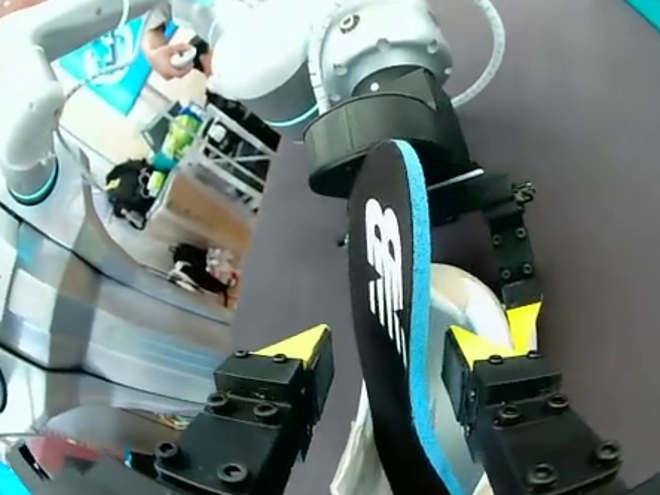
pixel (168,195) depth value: 176.7 cm
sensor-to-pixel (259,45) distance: 23.9 cm
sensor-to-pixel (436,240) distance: 26.5 cm
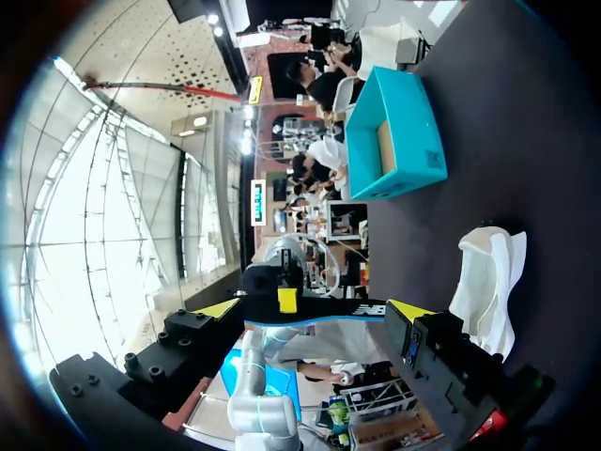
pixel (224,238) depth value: 672.6 cm
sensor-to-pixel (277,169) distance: 671.6 cm
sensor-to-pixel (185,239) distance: 532.4 cm
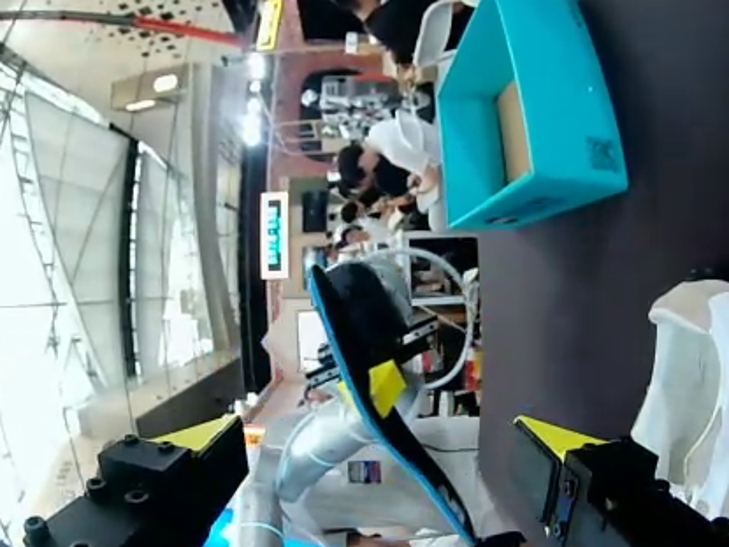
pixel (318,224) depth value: 707.3 cm
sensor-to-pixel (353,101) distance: 427.8 cm
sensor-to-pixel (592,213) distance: 43.5 cm
